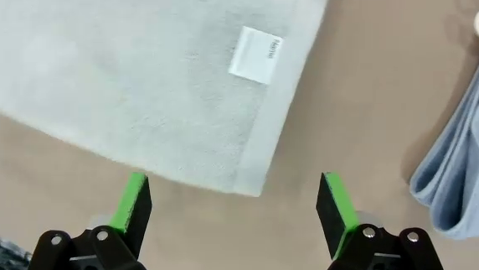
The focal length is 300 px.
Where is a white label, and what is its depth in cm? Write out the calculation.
Position in the image: (254, 54)
Endpoints: (248, 79), (263, 32)
Size in the image = √((263 - 248)² + (79 - 32)²) = 49 px
Actual size ≈ 3.2 cm
Depth = focal length × actual size / size in the image = 300 × 3.2 / 49 = 19.6 cm
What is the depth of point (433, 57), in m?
0.18
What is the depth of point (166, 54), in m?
0.20
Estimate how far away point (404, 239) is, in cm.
8.5
